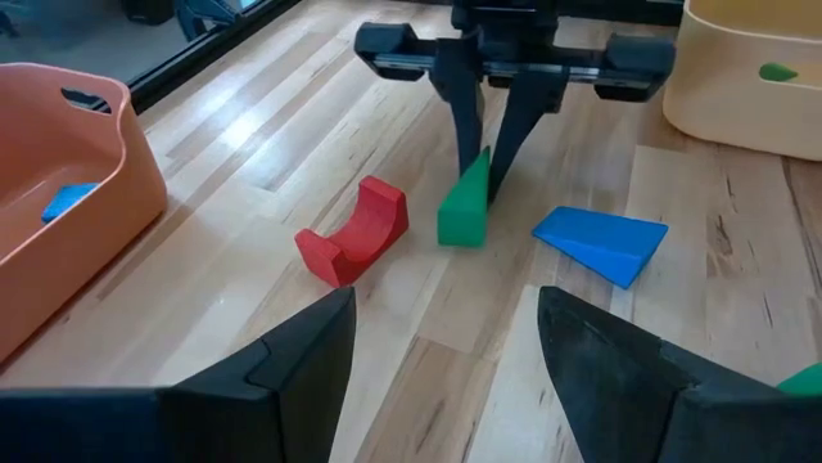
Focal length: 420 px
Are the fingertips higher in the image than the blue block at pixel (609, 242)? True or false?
false
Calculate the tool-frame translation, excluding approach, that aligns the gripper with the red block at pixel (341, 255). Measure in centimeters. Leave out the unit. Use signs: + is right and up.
[-5, -3]
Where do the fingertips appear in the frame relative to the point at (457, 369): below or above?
above
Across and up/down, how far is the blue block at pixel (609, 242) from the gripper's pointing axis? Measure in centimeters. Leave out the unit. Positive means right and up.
[9, -2]
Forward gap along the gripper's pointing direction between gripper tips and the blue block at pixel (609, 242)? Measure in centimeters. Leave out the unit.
10
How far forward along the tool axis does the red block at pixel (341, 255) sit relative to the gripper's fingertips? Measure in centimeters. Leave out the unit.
10
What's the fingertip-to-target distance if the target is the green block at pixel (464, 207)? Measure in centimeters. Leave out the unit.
12
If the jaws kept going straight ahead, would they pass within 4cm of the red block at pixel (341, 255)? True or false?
false
